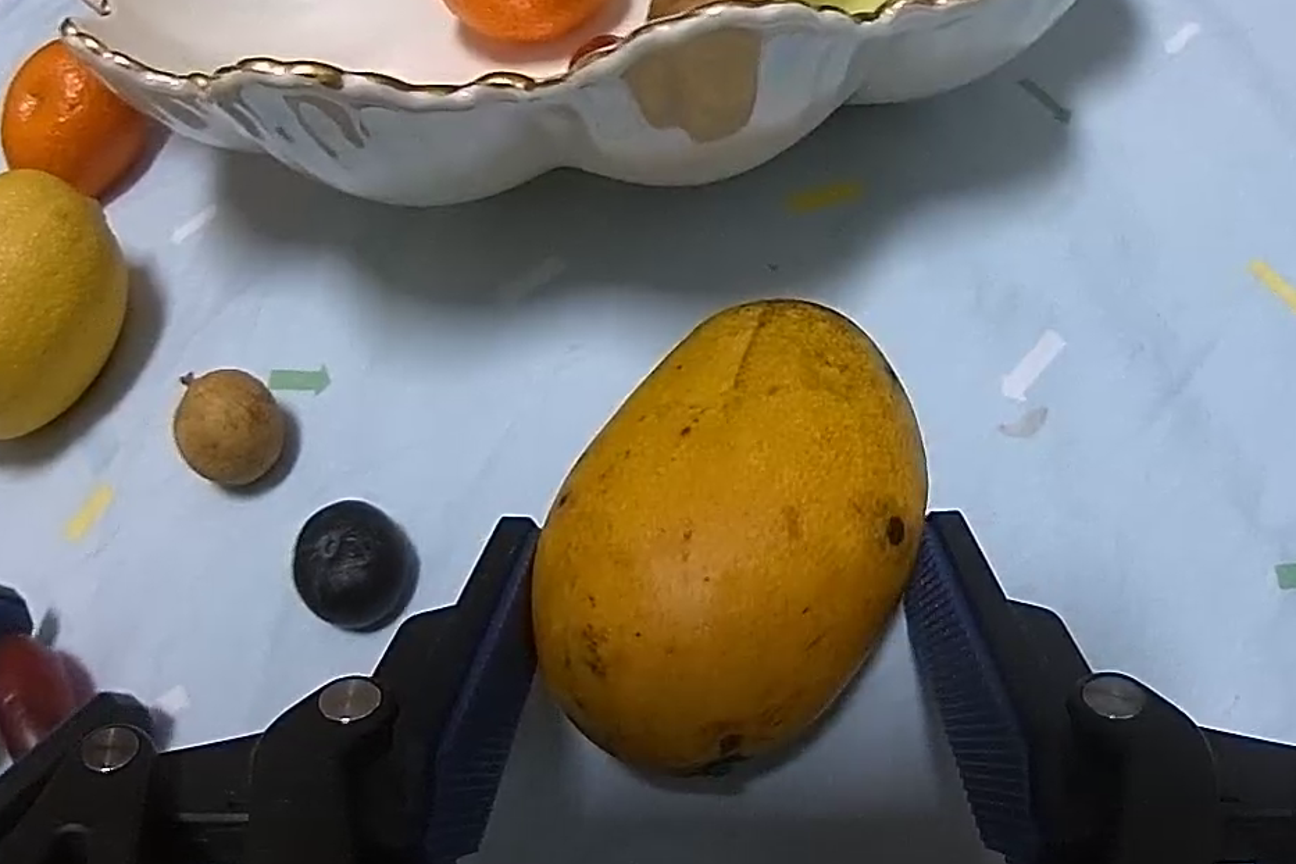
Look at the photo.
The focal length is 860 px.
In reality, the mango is 0.047m wide.
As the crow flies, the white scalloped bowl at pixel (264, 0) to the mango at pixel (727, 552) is 0.207m.
